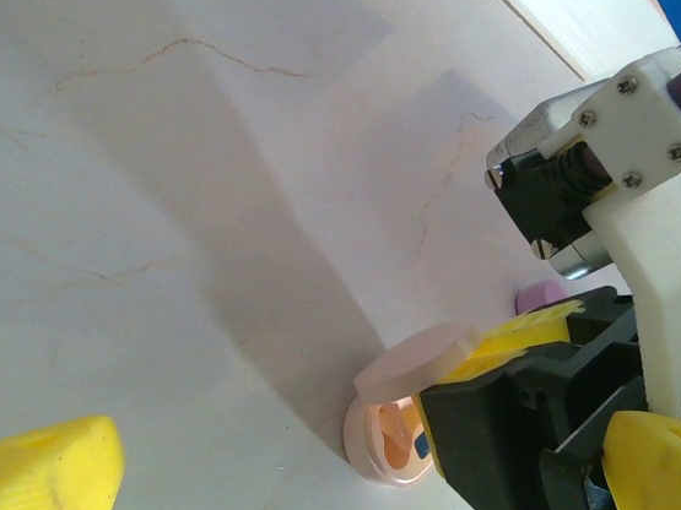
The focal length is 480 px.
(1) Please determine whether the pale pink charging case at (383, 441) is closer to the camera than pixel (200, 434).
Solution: no
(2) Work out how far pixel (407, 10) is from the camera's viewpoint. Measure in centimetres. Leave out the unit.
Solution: 37.4
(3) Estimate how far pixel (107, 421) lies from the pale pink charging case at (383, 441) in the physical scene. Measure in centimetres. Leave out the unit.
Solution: 11.3
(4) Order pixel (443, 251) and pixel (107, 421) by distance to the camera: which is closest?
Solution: pixel (107, 421)
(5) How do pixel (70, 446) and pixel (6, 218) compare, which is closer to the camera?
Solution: pixel (70, 446)
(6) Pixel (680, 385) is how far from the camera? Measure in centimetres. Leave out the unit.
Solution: 9.6
